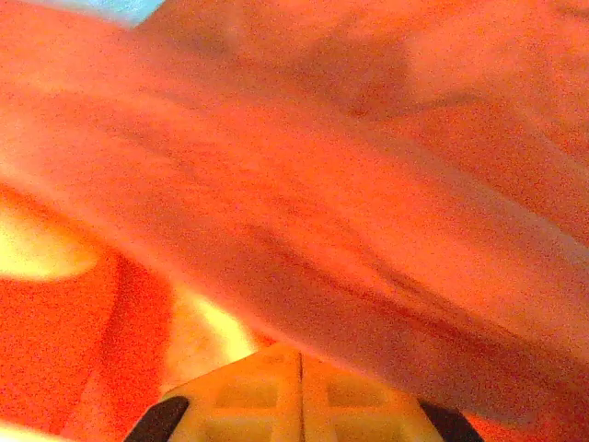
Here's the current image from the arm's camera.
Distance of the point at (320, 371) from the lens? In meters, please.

about 0.073 m

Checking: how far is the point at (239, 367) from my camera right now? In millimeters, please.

about 75 mm

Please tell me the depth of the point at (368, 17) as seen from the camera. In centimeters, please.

about 24.3 cm

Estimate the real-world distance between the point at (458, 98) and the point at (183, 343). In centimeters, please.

about 22.5 cm

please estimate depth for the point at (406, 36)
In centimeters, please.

about 23.1 cm

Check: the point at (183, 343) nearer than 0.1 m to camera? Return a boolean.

false

